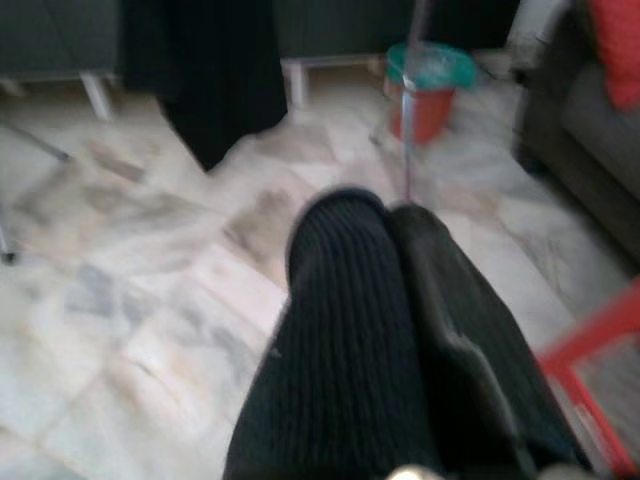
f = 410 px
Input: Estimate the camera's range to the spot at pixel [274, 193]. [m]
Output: 1.210 m.
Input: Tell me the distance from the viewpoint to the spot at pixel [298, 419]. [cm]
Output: 6.6 cm.
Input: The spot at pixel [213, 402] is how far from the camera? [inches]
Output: 31.6 in.
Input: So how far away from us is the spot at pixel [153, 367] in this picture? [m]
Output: 0.849 m.
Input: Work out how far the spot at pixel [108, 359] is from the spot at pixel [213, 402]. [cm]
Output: 25.5 cm.
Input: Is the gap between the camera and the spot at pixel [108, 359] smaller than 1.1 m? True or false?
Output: True.
